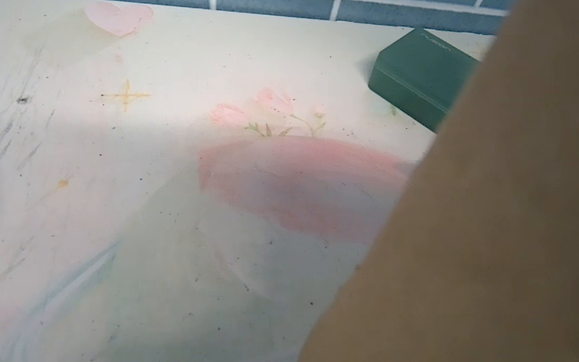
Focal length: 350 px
1. In the actual world, the spot at pixel (444, 95) is how far from the dark green flat rectangular block seen at (421, 76)? (Unit: inches) Use a full sentence.
Measured in 3D, the distance from the spot at pixel (444, 95) to the dark green flat rectangular block seen at (421, 76) is 0.9 inches.
2. At what distance from the camera does the spot at pixel (145, 191) appear? (Unit: inches) Use a full sentence.
Relative to the camera, the spot at pixel (145, 191) sits at a depth of 7.8 inches.
3. If you stretched a string from the spot at pixel (168, 13) straight to the spot at pixel (145, 191), how long would it be? (Unit: inches) Use a full sentence.
The direct distance between the spot at pixel (168, 13) and the spot at pixel (145, 191) works out to 7.2 inches.
4. What's the 3D distance the spot at pixel (106, 335) to the spot at pixel (40, 323)? (Unit: inches) Use a full sentence.
The spot at pixel (40, 323) lies at a distance from the spot at pixel (106, 335) of about 1.1 inches.
5. Distance of the spot at pixel (168, 13) from the lens? (Unit: inches) Use a full sentence.
The depth of the spot at pixel (168, 13) is 12.3 inches.
6. What is the depth value of the dark green flat rectangular block seen at (421, 76)? (Unit: inches) Use a full sentence.
The distance from the camera to the dark green flat rectangular block seen at (421, 76) comes out to 10.7 inches.
7. Pick the farther one: the spot at pixel (40, 323) or the spot at pixel (37, 164). Use a full sentence.
Of the spot at pixel (40, 323) and the spot at pixel (37, 164), the more remote from the camera is the spot at pixel (37, 164).
